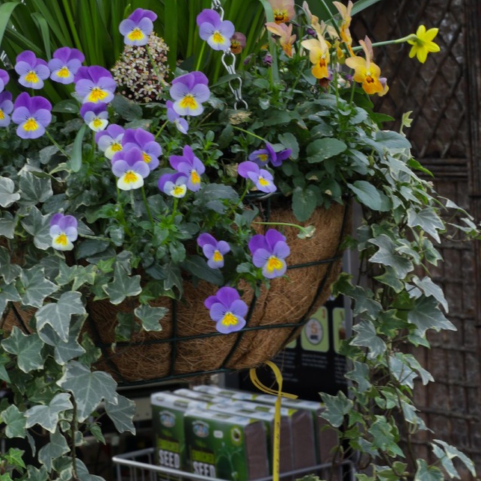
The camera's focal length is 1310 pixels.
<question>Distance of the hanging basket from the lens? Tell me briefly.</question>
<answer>Approximately 1.25m.</answer>
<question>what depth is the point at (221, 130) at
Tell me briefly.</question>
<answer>Close to 1.29m.</answer>
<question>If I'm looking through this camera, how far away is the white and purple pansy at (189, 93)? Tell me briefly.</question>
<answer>I'd estimate 1.22m.</answer>
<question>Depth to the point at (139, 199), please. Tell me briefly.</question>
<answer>The point at (139, 199) sits about 1.21m away.</answer>
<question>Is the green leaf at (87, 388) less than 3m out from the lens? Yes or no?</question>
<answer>yes</answer>
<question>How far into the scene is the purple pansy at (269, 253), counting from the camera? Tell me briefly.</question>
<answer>I'd estimate 1.20m.</answer>
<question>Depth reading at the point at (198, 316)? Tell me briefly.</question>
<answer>I'd estimate 1.25m.</answer>
